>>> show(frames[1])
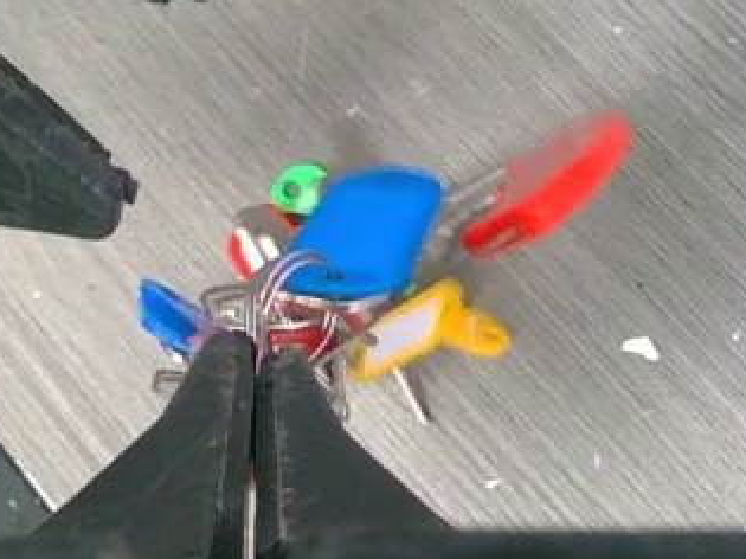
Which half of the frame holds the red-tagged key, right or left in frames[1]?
right
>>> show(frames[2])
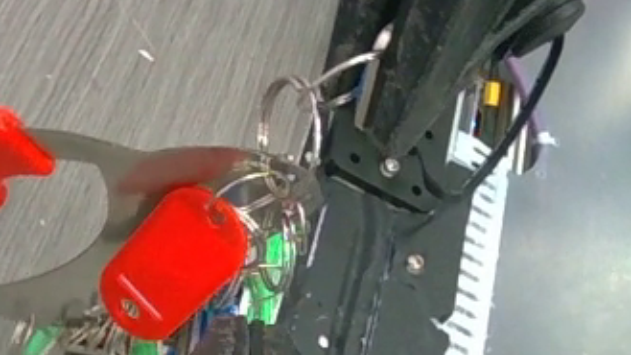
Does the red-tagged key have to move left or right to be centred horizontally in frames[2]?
right
